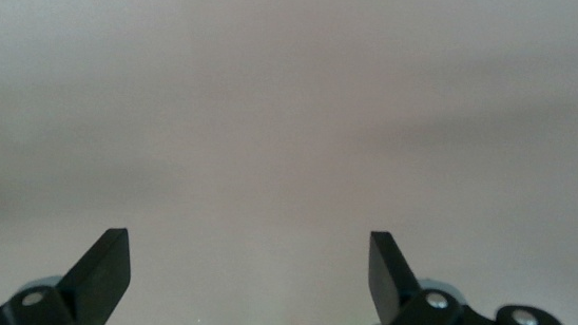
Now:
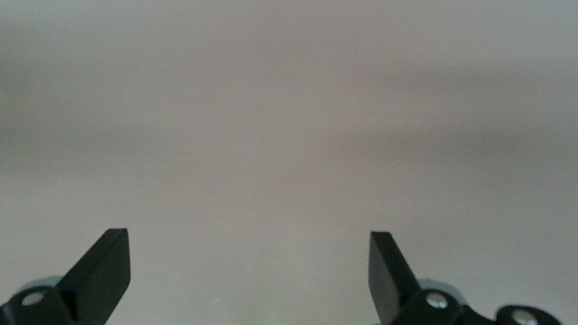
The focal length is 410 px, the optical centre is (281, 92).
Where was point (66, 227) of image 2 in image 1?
[44, 267]
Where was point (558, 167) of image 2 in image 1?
[502, 145]
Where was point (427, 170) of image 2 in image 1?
[376, 166]
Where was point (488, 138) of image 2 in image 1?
[429, 127]
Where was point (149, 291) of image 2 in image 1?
[132, 320]
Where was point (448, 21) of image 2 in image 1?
[369, 21]
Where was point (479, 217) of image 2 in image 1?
[436, 205]
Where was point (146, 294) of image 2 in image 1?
[129, 324]
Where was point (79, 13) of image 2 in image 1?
[25, 63]
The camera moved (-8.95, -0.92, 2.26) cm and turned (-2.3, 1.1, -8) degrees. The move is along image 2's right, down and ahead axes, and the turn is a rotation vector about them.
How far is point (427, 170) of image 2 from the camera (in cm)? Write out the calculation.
In image 1: (376, 166)
Lens distortion: small
Corrected for the turn = (376, 166) rotated by (2.3, -1.1, 8) degrees = (357, 161)
Shift in x = 357 - 427 = -70 px
Pixels from centre = 357 - 281 = 76 px
Depth = (focal length * move right - pixels from centre * move ahead) / shift = (410 * (-8.95) - 76 * 2.26) / (-70) = (-3669.5 - 171.76) / (-70) = -3841.26 / (-70) = 54.9 cm
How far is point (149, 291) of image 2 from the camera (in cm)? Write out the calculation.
In image 1: (132, 320)
Lens distortion: small
Corrected for the turn = (132, 320) rotated by (2.3, -1.1, 8) degrees = (97, 278)
Shift in x = 97 - 149 = -52 px
Pixels from centre = 97 - 281 = -184 px
Depth = (focal length * move right - pixels from centre * move ahead) / shift = (410 * (-8.95) - (-184) * 2.26) / (-52) = (-3669.5 - (-415.84)) / (-52) = -3253.66 / (-52) = 62.6 cm
